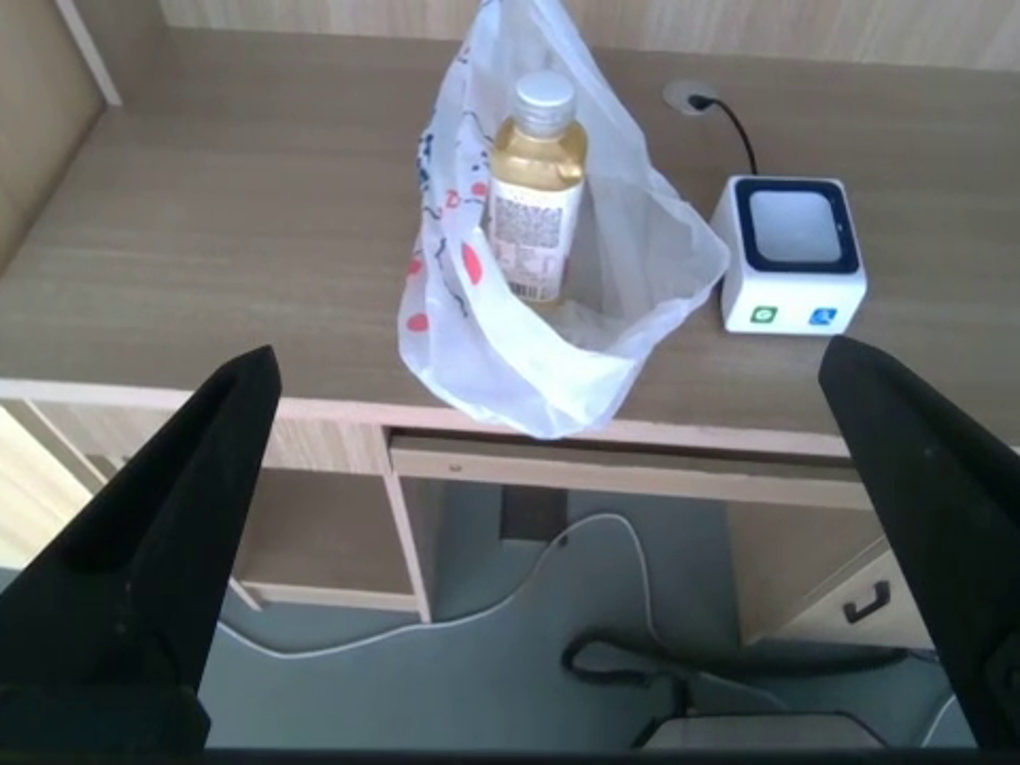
Would a 60 mm gap between the fingers be too small for the white cap at 547,94? Yes or no?
no
On screen, must the white cap at 547,94 move down or up to reach the bag at 532,375?
down
quick one: in the image, would the bottle go down or up to get to the bag at 532,375?
down
